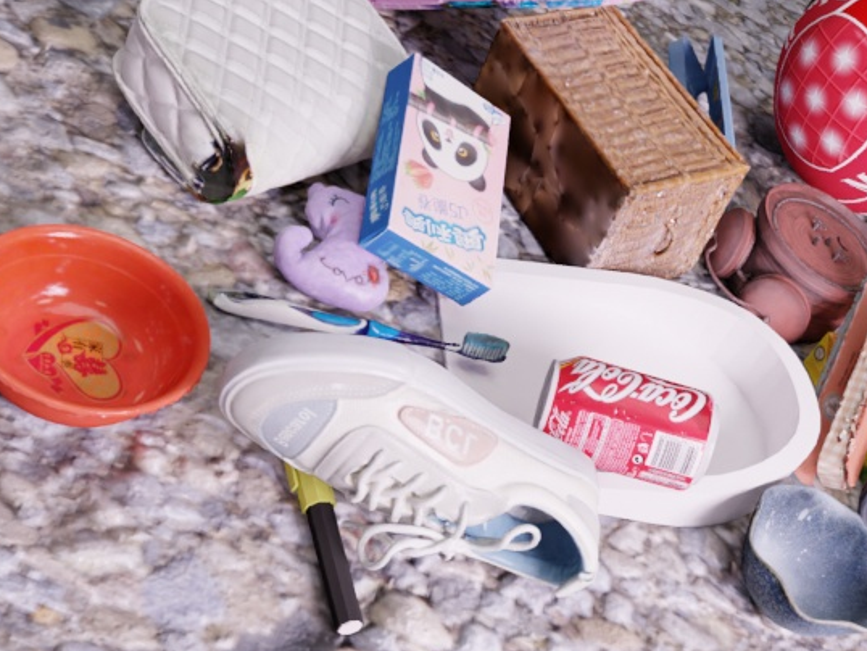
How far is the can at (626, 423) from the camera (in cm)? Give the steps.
Edges: (542, 400), (711, 449)
True size parallel to the image plane ~ 10.8 cm
Size in pixels = sqrt((711 - 542)**2 + (449 - 400)**2) = 176 px
Focal length ~ 1480 px
Depth = focal length * true size / size in pixels = 1480 * 10.8 / 176 = 90.8 cm
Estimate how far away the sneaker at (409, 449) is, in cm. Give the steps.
Edges: (233, 360), (589, 581)
True size parallel to the image plane ~ 22.7 cm
Size in pixels = sqrt((589 - 233)**2 + (581 - 360)**2) = 419 px
Depth = focal length * true size / size in pixels = 1480 * 22.7 / 419 = 80.2 cm
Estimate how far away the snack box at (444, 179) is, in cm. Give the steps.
Edges: (455, 78), (420, 281)
True size parallel to the image plane ~ 13.7 cm
Size in pixels = sqrt((455 - 420)**2 + (281 - 78)**2) = 206 px
Depth = focal length * true size / size in pixels = 1480 * 13.7 / 206 = 98.4 cm
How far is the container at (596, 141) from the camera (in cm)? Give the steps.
Edges: (500, 25), (696, 262)
True size parallel to the image plane ~ 22.6 cm
Size in pixels = sqrt((696 - 500)**2 + (262 - 25)**2) = 308 px
Depth = focal length * true size / size in pixels = 1480 * 22.6 / 308 = 108.6 cm
